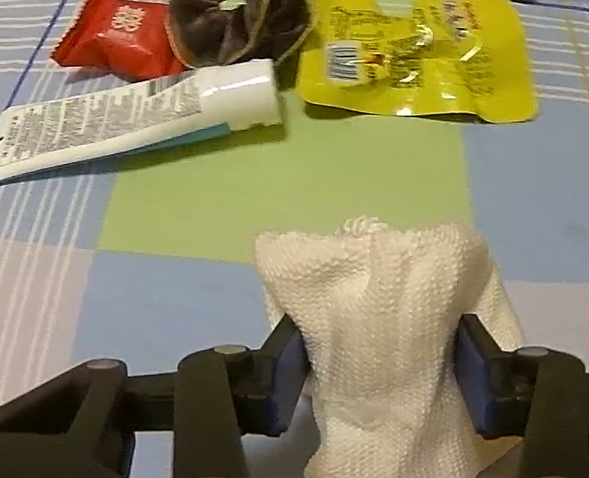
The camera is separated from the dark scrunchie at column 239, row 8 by 9.5 inches.
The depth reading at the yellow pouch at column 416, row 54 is 9.9 inches.
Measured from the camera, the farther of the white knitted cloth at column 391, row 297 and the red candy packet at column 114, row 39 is the red candy packet.
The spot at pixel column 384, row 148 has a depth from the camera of 9.6 inches.
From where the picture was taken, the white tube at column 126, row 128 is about 9.2 inches away.
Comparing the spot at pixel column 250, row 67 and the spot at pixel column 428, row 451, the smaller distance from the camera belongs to the spot at pixel column 428, row 451.
